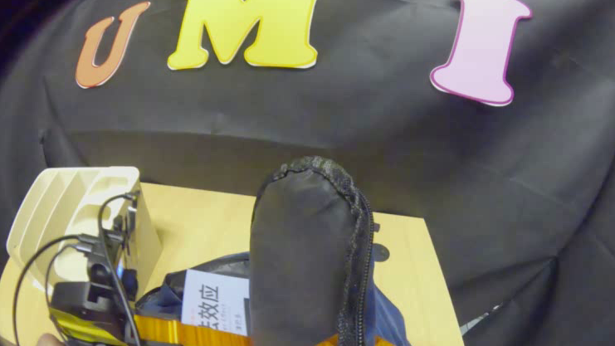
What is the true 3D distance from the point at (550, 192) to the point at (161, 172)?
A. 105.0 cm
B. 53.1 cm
A
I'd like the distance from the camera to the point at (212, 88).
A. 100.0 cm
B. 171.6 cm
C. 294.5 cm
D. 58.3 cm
D
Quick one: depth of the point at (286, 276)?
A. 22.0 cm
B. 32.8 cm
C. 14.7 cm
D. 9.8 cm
C
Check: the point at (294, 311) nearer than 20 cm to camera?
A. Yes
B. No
A
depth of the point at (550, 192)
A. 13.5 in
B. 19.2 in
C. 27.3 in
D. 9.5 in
B
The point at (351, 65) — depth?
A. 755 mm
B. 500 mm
B
